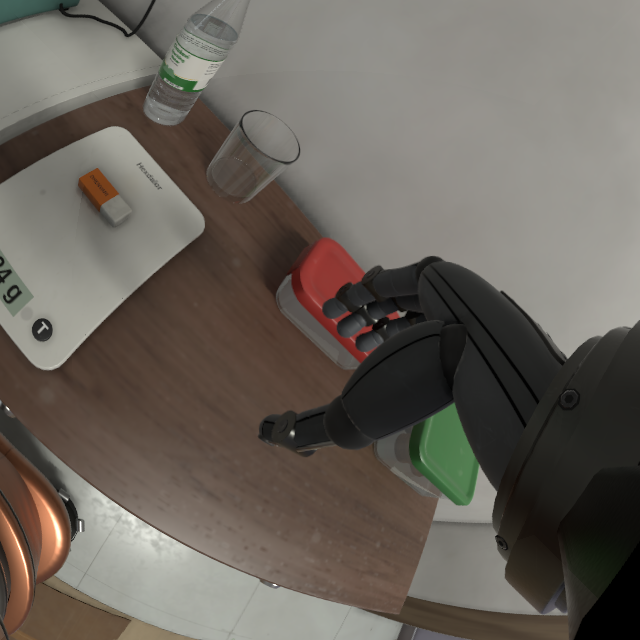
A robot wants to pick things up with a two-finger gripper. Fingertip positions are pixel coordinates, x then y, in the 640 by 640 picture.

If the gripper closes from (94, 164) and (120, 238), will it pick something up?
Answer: Yes

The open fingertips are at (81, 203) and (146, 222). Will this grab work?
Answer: No

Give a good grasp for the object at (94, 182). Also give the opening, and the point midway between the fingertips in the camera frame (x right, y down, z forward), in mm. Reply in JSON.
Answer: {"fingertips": [[85, 211], [121, 188]], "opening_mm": 45, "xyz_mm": [-197, -110, 229]}

